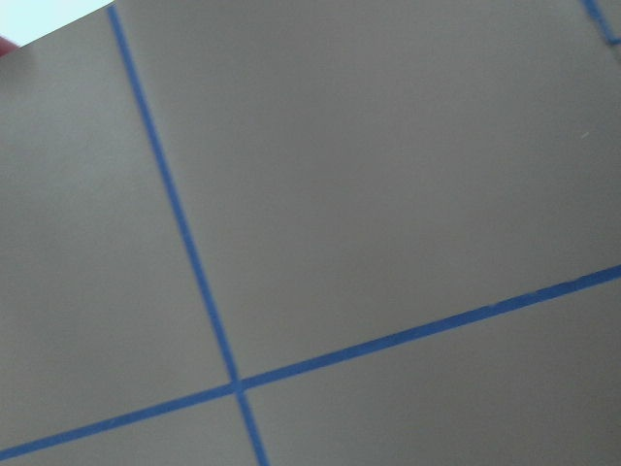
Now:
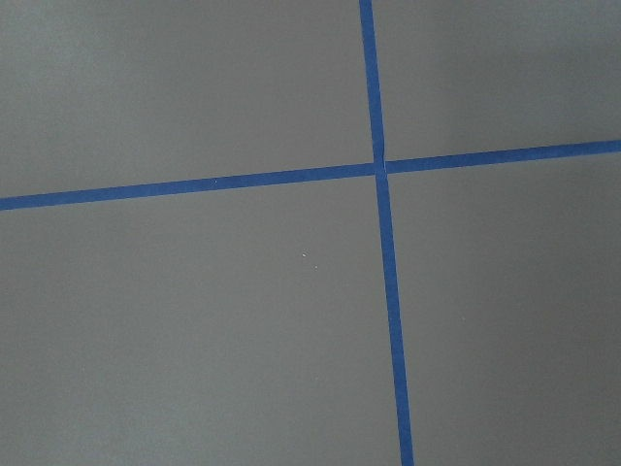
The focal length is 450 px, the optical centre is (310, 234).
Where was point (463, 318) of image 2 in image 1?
out of view
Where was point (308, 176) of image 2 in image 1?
[182, 402]
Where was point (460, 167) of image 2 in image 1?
[304, 371]
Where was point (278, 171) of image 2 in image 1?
[159, 402]
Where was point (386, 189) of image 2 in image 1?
[248, 403]
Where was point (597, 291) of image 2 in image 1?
out of view
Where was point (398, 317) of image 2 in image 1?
out of view
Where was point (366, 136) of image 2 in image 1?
[221, 359]
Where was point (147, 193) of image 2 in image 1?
[67, 438]
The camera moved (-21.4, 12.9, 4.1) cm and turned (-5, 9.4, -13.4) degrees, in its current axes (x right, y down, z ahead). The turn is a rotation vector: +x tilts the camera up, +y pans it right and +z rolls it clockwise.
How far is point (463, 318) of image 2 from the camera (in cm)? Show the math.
Same point in image 1: out of view, so can't triangulate
Estimated depth: about 36.1 cm
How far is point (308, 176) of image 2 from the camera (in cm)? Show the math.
Same point in image 1: (182, 402)
Lens distortion: small
Corrected for the turn = (182, 402) rotated by (5, -9.4, 13.4) degrees = (69, 325)
Parallax in x = 69 - 308 = -239 px
Pixels from centre = 69 - 310 = -241 px
Depth = (focal length * move right - pixels from centre * move ahead) / parallax = (450 * (-21.4) - (-241) * 4.1) / (-239) = (-9630 - (-988.1)) / (-239) = -8641.9 / (-239) = 36.2 cm
